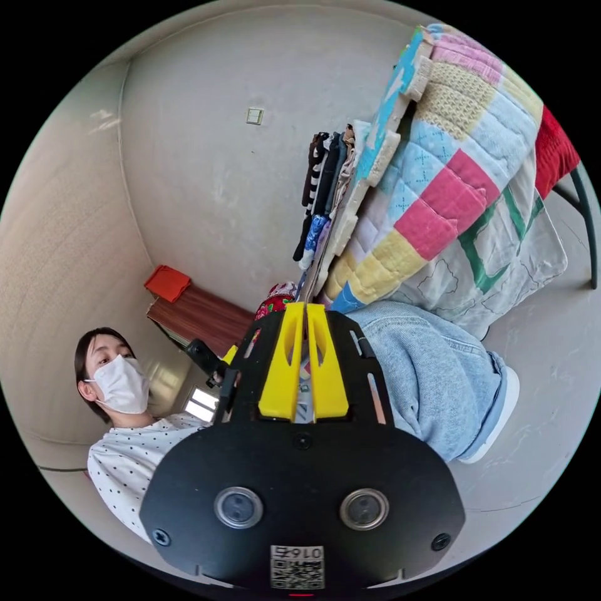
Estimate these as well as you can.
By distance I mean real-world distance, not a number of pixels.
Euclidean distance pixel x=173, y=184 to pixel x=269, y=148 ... 3.9 feet.
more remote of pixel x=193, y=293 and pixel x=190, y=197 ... Pixel x=193, y=293.
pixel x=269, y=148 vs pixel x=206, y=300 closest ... Pixel x=269, y=148.
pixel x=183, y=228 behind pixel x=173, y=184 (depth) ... 1.5 feet.
